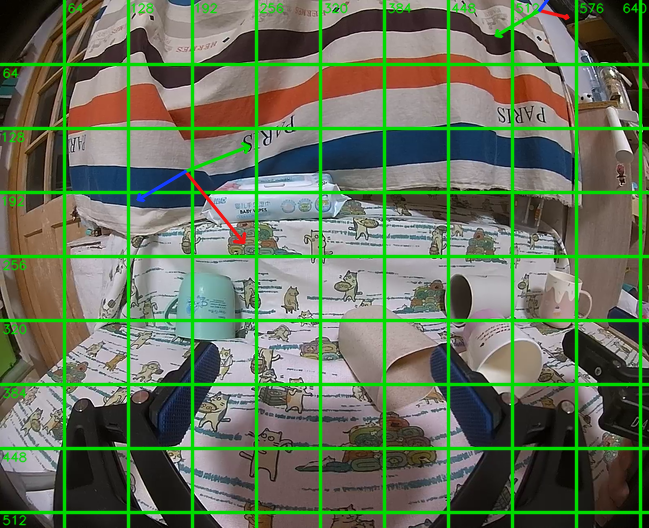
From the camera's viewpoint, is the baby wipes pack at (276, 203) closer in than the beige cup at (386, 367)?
no

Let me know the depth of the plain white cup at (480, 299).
31.5 centimeters

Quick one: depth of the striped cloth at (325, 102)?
36.0 centimeters

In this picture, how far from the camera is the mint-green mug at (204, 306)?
30.0 centimeters

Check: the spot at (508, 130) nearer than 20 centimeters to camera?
no

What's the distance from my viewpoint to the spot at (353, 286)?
40.0 centimeters

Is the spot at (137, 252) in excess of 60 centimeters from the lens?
no

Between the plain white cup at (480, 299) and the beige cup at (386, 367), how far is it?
22.7 centimeters

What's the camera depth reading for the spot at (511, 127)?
33.8 centimeters

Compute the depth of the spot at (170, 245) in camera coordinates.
34.6 centimeters

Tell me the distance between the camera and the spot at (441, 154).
35.1 centimeters

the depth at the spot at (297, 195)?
34.7 centimeters

